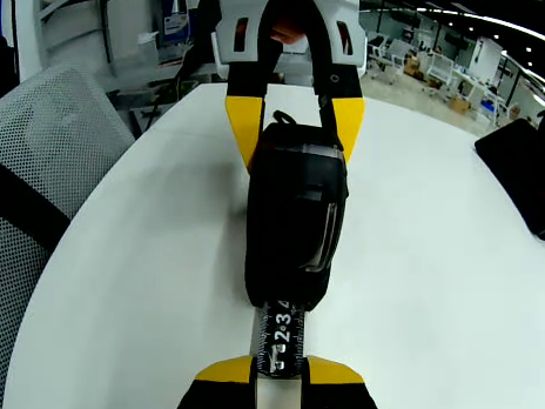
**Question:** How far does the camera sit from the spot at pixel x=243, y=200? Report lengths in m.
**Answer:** Roughly 0.209 m.

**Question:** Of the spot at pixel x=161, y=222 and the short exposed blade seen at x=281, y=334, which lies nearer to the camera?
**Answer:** Going with the short exposed blade seen at x=281, y=334.

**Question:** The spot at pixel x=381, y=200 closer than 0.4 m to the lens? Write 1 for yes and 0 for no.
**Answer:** 1

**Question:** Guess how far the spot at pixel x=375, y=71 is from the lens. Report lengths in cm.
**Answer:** The camera is 341.8 cm from the spot at pixel x=375, y=71.

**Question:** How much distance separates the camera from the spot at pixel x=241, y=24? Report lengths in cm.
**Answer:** Looks like 12.9 cm.

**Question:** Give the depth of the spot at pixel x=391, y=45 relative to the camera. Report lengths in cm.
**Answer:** The spot at pixel x=391, y=45 sits about 320.4 cm away.

